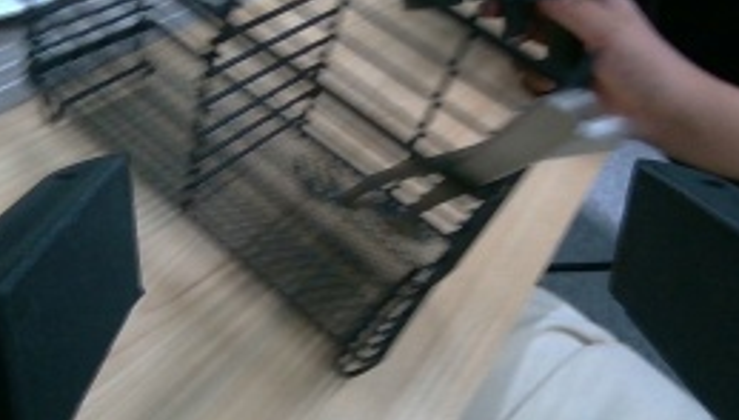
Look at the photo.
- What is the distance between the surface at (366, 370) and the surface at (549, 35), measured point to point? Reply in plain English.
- It's about 0.281 m.
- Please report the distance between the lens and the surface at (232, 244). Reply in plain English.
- It's 0.284 m away.
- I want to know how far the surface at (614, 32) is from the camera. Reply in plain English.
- Depth: 0.399 m.
